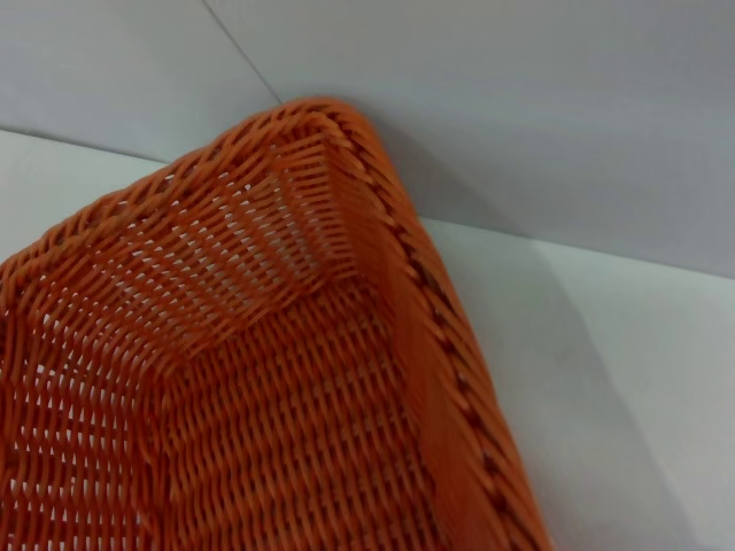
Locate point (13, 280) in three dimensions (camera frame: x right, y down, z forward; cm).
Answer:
(-15.8, 0.2, 30.6)

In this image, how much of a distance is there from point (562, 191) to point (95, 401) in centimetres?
23.1

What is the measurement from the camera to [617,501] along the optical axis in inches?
9.70

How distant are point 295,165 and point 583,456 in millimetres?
158

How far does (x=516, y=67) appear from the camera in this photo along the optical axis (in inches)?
8.62

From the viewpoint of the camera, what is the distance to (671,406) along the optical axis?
254 mm

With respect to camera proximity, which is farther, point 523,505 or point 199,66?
point 199,66

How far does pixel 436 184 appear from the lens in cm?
31.0

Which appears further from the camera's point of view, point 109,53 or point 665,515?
point 109,53

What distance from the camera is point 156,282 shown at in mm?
323

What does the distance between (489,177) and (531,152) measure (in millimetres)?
31

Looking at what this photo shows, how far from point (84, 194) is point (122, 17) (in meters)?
0.207

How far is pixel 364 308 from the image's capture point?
0.321 meters

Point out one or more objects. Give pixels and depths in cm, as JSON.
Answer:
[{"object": "orange basket", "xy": [265, 380], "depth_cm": 32.5}]

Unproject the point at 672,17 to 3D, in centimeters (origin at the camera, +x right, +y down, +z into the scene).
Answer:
(7.4, -6.5, 17.6)

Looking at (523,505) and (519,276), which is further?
(519,276)

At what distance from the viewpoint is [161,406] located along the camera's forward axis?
1.137 ft

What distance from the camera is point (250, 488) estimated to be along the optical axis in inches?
11.92
